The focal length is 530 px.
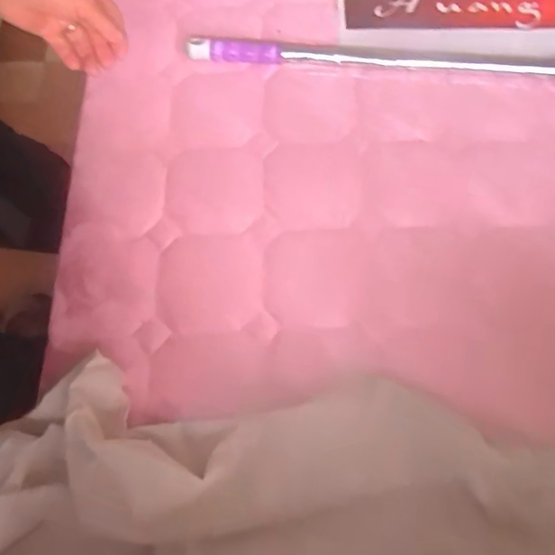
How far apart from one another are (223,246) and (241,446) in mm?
222

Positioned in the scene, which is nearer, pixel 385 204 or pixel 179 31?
pixel 385 204

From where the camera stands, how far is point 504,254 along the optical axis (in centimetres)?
64.4

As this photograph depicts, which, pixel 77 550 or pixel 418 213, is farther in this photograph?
pixel 418 213

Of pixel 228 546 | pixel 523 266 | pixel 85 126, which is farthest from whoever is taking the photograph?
pixel 85 126

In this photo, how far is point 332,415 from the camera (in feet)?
1.931

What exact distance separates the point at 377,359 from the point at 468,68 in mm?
429

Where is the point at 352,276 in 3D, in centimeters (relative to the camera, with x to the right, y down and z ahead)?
(8.8, -0.5, 63.3)

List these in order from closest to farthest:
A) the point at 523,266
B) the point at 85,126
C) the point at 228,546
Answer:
1. the point at 228,546
2. the point at 523,266
3. the point at 85,126

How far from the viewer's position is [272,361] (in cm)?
62.0

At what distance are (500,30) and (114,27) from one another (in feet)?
1.913

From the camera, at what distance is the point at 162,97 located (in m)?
0.701

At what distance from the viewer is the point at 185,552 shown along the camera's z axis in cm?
54.4

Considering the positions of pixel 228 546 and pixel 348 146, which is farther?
pixel 348 146

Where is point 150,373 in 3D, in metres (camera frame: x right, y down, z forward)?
(-0.144, 0.103, 0.619)

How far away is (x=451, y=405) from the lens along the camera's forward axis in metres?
0.588

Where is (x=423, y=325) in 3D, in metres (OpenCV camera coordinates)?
(0.162, 0.049, 0.613)

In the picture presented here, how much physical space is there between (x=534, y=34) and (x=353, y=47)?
10.68 inches

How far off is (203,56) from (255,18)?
0.113 m

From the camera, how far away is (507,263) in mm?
640

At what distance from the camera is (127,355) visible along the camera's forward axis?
62.9 centimetres

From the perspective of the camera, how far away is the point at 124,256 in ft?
2.130

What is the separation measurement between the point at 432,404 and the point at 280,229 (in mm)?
255
